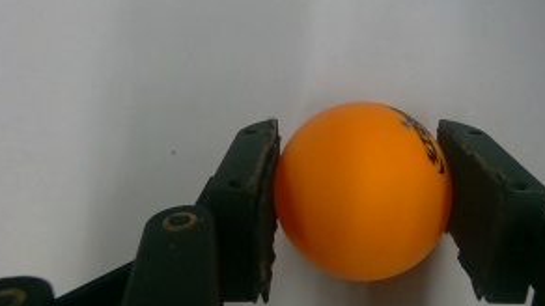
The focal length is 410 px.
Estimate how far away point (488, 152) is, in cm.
7.8
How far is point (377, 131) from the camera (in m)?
0.073
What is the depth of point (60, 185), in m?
0.133
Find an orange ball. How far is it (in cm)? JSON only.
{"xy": [363, 187], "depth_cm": 6.9}
